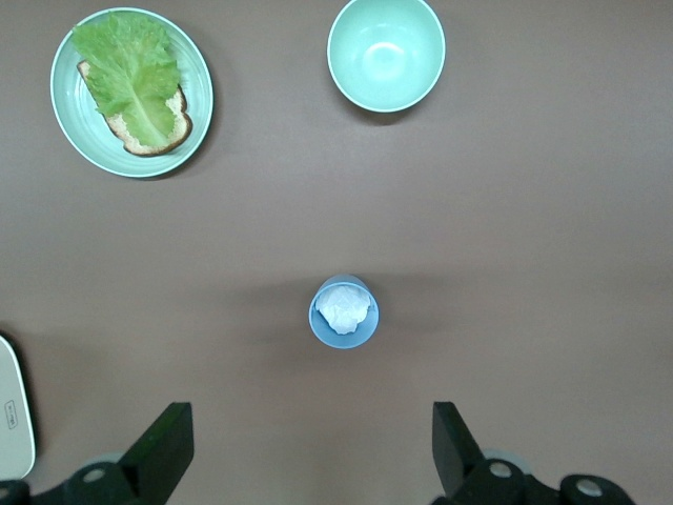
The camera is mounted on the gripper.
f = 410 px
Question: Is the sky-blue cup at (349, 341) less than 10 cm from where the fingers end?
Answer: no

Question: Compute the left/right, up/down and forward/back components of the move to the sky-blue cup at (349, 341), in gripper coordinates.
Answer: 2.2 cm to the right, then 7.1 cm down, then 33.3 cm forward

